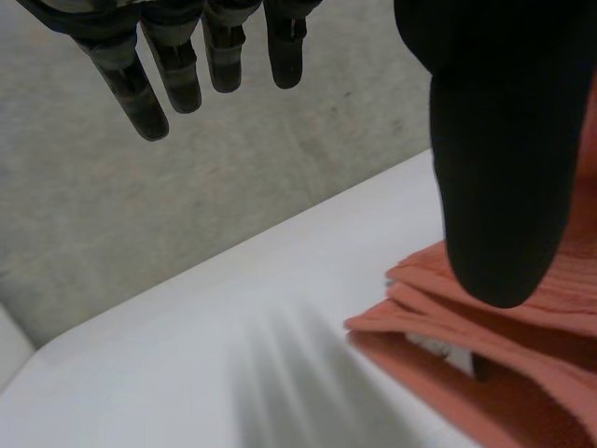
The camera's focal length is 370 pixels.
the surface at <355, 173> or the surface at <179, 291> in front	surface at <179, 291>
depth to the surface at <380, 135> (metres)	0.731
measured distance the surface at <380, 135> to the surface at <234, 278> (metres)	0.414
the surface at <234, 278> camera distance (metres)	0.530
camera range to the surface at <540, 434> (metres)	0.169
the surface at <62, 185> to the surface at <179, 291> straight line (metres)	0.267
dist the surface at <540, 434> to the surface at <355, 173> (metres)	0.600
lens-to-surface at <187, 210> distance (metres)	0.661
